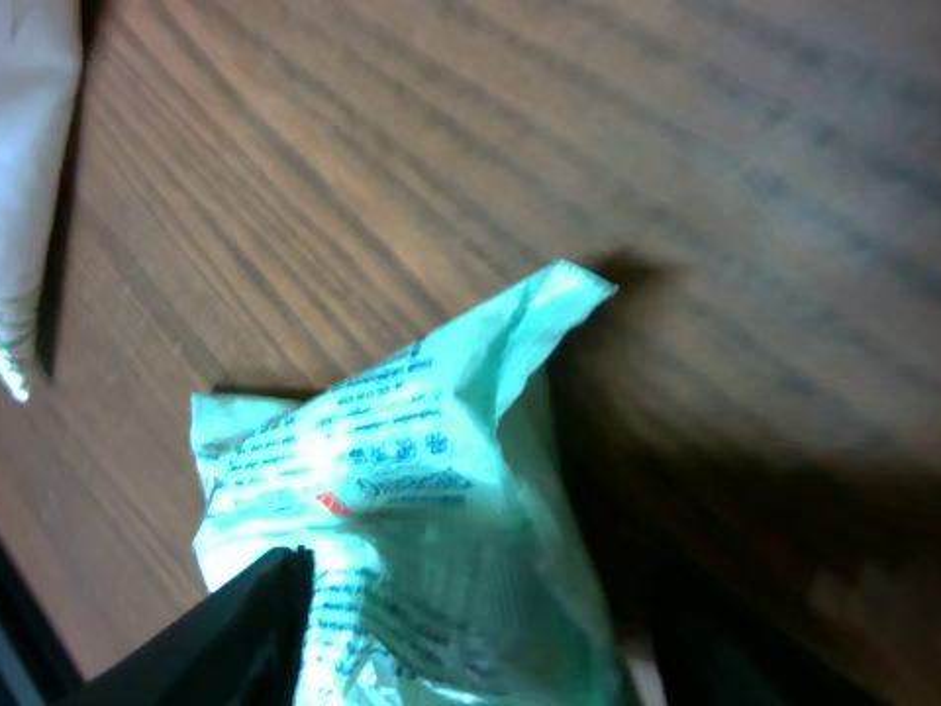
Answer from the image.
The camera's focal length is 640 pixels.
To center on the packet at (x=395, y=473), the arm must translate left.
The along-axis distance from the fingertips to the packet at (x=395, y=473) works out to 0.8 centimeters.
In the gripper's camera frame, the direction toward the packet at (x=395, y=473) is up.
